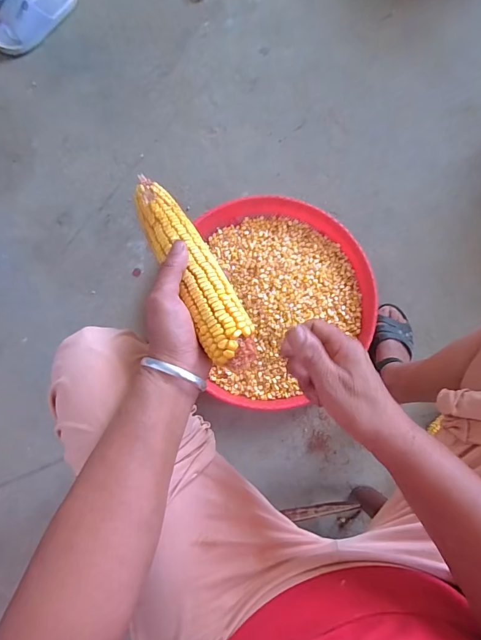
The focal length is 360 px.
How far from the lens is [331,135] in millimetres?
929

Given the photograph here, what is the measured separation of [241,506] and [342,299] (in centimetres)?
56.2

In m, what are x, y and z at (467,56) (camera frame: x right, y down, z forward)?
(0.581, -0.674, 0.974)

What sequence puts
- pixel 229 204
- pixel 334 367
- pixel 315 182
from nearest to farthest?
pixel 334 367 < pixel 229 204 < pixel 315 182

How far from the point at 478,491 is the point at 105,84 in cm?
113.8

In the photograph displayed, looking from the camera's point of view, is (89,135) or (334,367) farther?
(89,135)

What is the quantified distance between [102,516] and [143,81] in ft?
3.417

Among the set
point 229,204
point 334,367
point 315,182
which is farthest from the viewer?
point 315,182

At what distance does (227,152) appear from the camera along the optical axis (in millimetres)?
910

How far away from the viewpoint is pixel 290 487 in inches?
29.96

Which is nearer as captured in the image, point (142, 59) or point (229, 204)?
point (229, 204)

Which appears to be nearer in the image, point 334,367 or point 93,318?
point 334,367

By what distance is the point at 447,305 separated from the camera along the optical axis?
2.716 feet

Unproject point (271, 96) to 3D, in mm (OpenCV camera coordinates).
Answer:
(77, -558, 936)

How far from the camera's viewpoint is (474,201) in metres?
0.864

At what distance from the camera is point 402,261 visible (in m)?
0.874

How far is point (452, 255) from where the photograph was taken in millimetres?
836

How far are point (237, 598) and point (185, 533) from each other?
84 millimetres

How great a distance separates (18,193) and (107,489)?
0.855m

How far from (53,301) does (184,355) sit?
656 millimetres

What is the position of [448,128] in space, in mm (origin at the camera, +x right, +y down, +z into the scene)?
(514, -471, 931)

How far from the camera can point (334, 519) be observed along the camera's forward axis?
74.4cm

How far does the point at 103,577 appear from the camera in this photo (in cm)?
23.5
